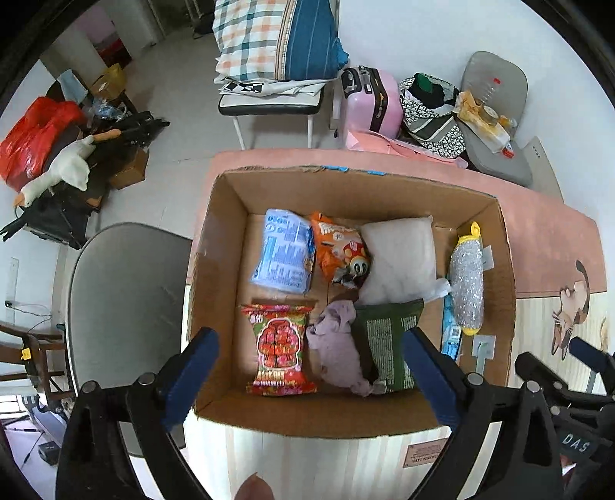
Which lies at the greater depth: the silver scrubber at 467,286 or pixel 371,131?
Pixel 371,131 lies farther out.
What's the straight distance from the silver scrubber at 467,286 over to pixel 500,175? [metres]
Around 0.861 metres, point to point.
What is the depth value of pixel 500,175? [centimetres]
The camera is 69.4 centimetres from pixel 500,175.
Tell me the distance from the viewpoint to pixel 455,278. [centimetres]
Estimated at 25.0 centimetres.
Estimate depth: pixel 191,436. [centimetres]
That's 25.5 centimetres.
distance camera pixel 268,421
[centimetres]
Pixel 268,421 sits about 18.3 centimetres away.
